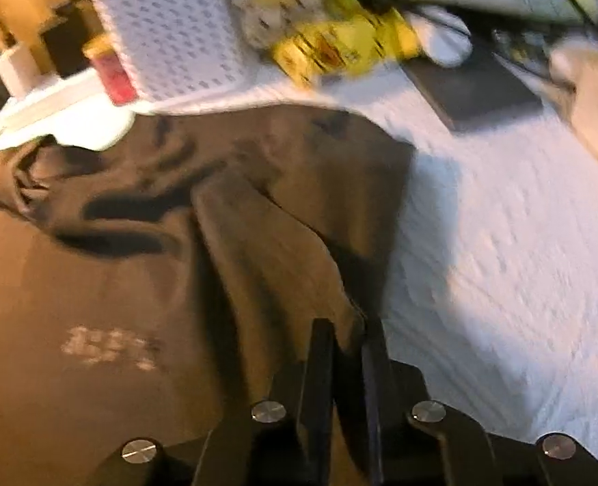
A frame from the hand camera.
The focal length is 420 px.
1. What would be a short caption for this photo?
Robot gripper at a dark brown garment
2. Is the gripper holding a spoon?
No, there is no spoon in the gripper.
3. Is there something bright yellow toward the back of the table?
Yes, a bright yellow item lies near the back.
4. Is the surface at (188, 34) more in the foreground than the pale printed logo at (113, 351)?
No
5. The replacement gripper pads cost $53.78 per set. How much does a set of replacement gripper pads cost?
$53.78 per set
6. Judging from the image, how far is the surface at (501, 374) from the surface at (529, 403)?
About 1.6 centimeters
